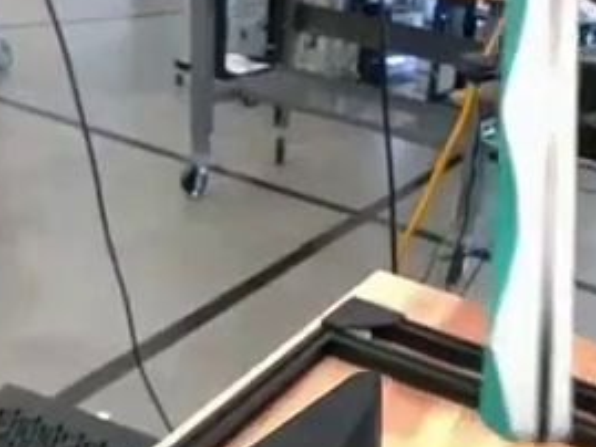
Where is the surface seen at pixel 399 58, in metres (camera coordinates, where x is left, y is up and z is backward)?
(-0.510, 0.809, -3.573)

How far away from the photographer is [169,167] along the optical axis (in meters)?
3.466

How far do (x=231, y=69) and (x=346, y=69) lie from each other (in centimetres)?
56.6

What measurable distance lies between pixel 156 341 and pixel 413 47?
1.746m

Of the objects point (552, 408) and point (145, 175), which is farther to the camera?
point (145, 175)

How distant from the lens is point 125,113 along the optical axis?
4.085m

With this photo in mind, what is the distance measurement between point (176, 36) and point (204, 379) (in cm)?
399.2

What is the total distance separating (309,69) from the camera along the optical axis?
3612mm

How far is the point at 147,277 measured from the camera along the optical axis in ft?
8.198

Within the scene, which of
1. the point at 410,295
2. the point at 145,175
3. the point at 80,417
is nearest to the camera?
the point at 410,295

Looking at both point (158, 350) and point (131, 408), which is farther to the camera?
point (158, 350)

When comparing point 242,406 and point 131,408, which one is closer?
point 242,406

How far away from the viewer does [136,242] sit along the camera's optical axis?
273.8 cm

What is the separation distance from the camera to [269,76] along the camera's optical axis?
11.603 ft

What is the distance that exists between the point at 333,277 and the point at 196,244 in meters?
0.536

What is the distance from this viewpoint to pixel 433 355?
2.173 feet

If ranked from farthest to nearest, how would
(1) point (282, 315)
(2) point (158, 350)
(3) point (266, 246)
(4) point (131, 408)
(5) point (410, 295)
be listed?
(3) point (266, 246) > (1) point (282, 315) > (2) point (158, 350) > (4) point (131, 408) > (5) point (410, 295)

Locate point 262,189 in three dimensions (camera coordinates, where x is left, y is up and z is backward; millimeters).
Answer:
(142, 147, -3290)

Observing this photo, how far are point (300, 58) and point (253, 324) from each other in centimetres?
185.8

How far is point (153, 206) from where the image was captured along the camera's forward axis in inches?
119.65

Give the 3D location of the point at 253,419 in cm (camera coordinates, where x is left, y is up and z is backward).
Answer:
(3.4, -15.8, -58.3)

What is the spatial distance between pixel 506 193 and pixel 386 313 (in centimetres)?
63.0

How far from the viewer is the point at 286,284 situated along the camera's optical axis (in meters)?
2.513
